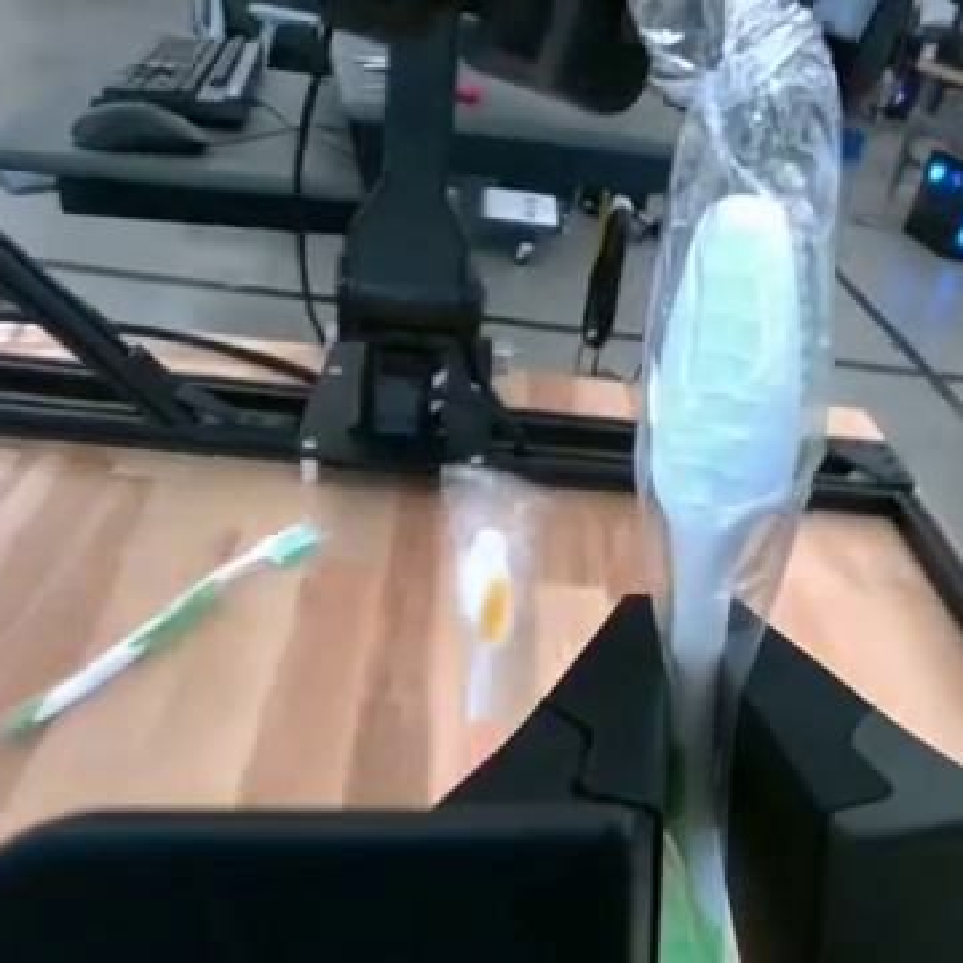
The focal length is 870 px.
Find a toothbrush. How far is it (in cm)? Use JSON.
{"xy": [282, 549], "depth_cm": 49.7}
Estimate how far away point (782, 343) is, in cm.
8.1
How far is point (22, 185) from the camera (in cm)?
82.6
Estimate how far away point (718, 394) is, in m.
0.08
